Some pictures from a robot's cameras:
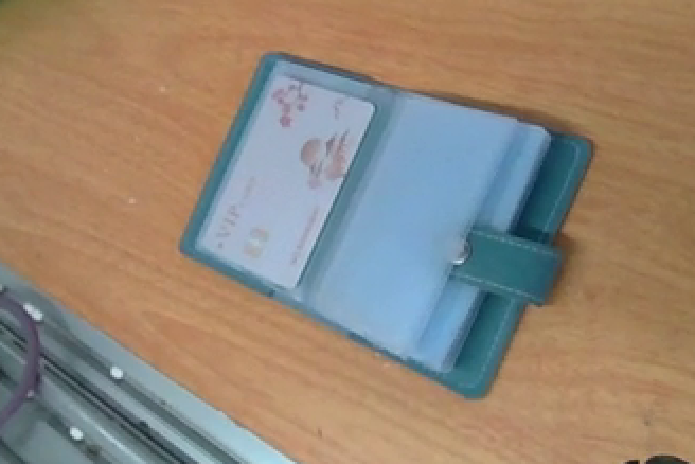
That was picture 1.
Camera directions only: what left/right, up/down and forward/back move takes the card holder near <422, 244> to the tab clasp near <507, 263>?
Right 2.5 cm, then down 0.6 cm, then back 1.8 cm
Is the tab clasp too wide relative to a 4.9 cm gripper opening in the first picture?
No
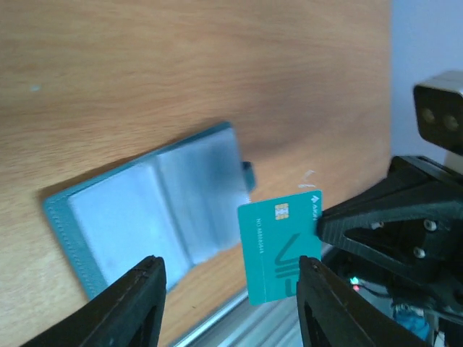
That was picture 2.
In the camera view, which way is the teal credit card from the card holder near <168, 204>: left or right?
Right
